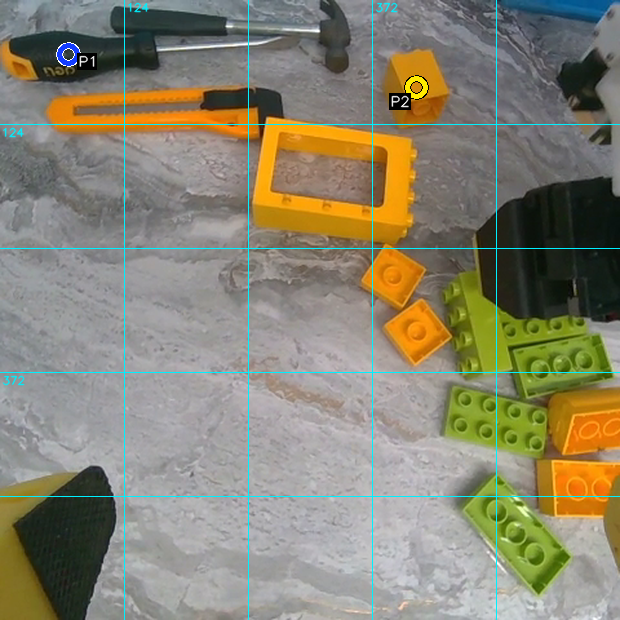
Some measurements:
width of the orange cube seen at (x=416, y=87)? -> Approx. 4.4 centimetres.
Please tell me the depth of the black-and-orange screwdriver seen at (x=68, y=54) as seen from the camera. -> Approx. 33.0 centimetres.
